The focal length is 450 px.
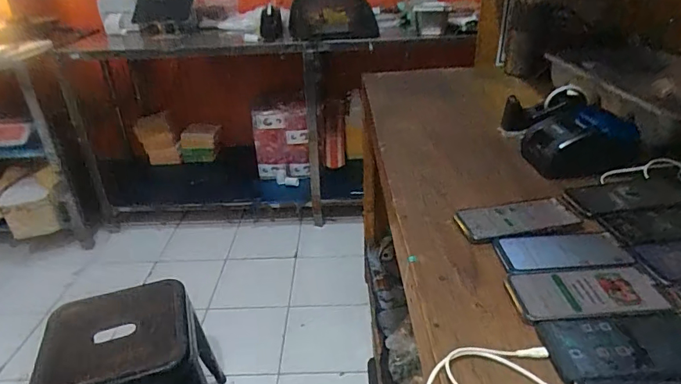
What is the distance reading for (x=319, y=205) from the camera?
2.00 metres

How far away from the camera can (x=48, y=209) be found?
1.67 m

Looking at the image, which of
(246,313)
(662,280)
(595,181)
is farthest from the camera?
(246,313)

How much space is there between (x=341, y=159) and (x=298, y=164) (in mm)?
234

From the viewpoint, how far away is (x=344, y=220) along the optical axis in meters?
2.00

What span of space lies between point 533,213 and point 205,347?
3.113 ft

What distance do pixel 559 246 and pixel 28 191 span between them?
1.75 meters

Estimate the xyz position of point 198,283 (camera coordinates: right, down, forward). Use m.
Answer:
(-0.574, 0.367, 1.824)

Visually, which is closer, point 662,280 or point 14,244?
point 662,280

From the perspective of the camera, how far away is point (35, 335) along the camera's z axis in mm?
1516

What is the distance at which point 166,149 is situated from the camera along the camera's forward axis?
83.41 inches

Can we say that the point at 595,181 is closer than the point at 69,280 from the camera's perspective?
Yes

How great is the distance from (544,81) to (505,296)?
765 millimetres

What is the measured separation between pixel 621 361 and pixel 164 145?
204.1cm

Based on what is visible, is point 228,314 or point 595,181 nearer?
point 595,181

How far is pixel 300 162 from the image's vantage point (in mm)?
2063

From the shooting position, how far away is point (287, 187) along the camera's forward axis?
80.01 inches

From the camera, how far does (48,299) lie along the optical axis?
1.61m

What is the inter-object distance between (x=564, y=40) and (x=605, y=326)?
80.0 centimetres

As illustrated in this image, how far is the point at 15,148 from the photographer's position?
155.8 centimetres

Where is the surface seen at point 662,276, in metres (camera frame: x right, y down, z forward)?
(0.382, 0.100, 0.536)

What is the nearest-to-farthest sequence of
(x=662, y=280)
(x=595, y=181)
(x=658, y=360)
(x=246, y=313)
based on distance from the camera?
1. (x=658, y=360)
2. (x=662, y=280)
3. (x=595, y=181)
4. (x=246, y=313)

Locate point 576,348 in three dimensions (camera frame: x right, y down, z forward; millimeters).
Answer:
(237, 157, 453)
